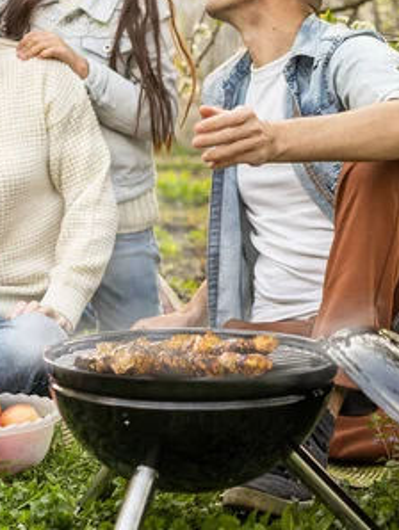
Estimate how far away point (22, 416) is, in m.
2.982
